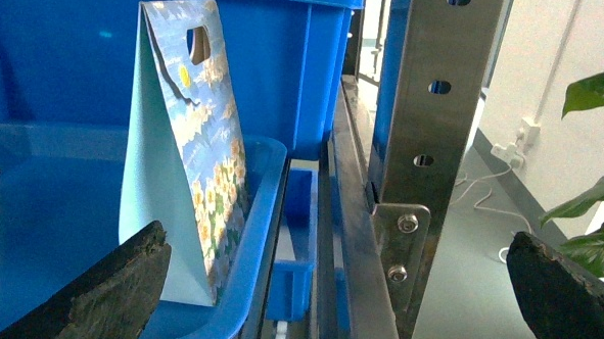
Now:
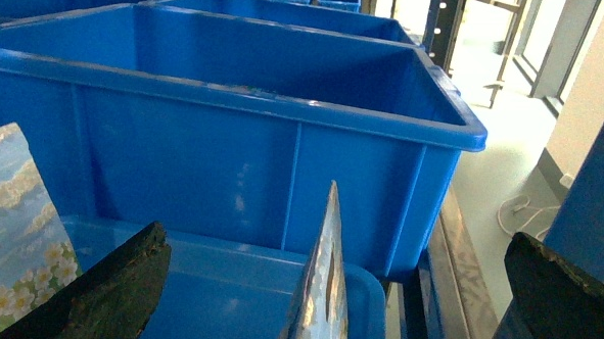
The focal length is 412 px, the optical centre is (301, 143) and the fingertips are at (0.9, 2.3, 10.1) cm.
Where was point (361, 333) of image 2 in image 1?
[262, 173]
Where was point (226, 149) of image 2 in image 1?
[130, 26]
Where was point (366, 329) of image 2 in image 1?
[267, 168]
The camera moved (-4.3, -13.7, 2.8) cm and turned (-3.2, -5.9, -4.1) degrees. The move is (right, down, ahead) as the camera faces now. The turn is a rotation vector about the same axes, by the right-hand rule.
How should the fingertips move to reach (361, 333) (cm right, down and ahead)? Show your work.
Match in image 1: (262, 173)
Lens distortion: small
With the camera's turn undone = (262, 173) rotated by (3.2, 5.9, 4.1) degrees = (303, 149)
Shift in y = 149 - 333 = -184 px
Pixels from centre = 149 - 143 = 6 px
Depth = (focal length * move down - pixels from centre * move ahead) / shift = (412 * (-13.7) - 6 * 2.8) / (-184) = (-5644.4 - 16.8) / (-184) = -5661.2 / (-184) = 30.8 cm
Right of the camera = (x - centre x) * depth / focal length = (361 - 301) * 30.8 / 412 = 4.5 cm
Down from the camera = (y - centre y) * depth / focal length = (333 - 143) * 30.8 / 412 = 14.2 cm
From the fingertips = (right, down, depth) - fingertips = (4.5, 14.2, 30.8) - (0.9, 2.3, 10.1) = (3.6, 11.9, 20.7) cm
Between the fingers? no
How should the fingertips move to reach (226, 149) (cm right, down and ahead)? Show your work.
Match in image 1: (130, 26)
Lens distortion: small
With the camera's turn undone = (130, 26) rotated by (3.2, 5.9, 4.1) degrees = (185, -5)
Shift in y = -5 - 149 = -154 px
Pixels from centre = -5 - 143 = -148 px
Depth = (focal length * move down - pixels from centre * move ahead) / shift = (412 * (-13.7) - (-148) * 2.8) / (-154) = (-5644.4 - (-414.4)) / (-154) = -5230 / (-154) = 34.0 cm
Right of the camera = (x - centre x) * depth / focal length = (226 - 301) * 34.0 / 412 = -6.2 cm
Down from the camera = (y - centre y) * depth / focal length = (149 - 143) * 34.0 / 412 = 0.5 cm
From the fingertips = (right, down, depth) - fingertips = (-6.2, 0.5, 34.0) - (0.9, 2.3, 10.1) = (-7.1, -1.8, 23.9) cm
Between the fingers? no
